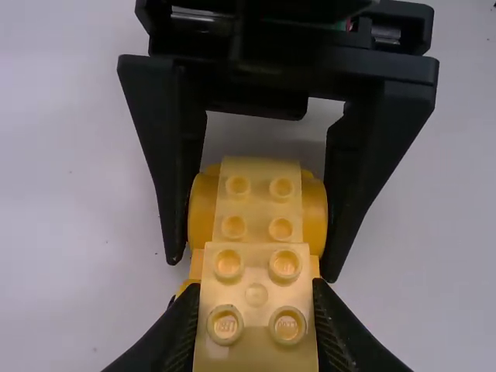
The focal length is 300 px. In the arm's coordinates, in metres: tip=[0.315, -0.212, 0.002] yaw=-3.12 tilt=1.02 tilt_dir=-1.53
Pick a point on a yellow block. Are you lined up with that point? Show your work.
Yellow block: at (256, 297)
Where the gripper would land, going straight down: (256, 298)
Error right in the picture ≈ 0.000 m
Error up in the picture ≈ -0.002 m
Picture right, in the arm's axes = (cos(yaw), sin(yaw)) = (cos(-3.12), sin(-3.12)) = (-1.000, -0.022)
Picture up, in the arm's axes = (-sin(yaw), cos(yaw)) = (0.022, -1.000)
Move = error right × picture right + error up × picture up = 0.000 × (-1.000, -0.022) + (-0.002) × (0.022, -1.000) = (0.000, 0.002) m
Goal = tip + move = (0.315, -0.212) + (0.000, 0.002) = (0.315, -0.210) m
Length of the move = √(0.000² + 0.002²) = 0.002 m
Lined up (within 0.02 m)? 0.002 < 0.02, so yes
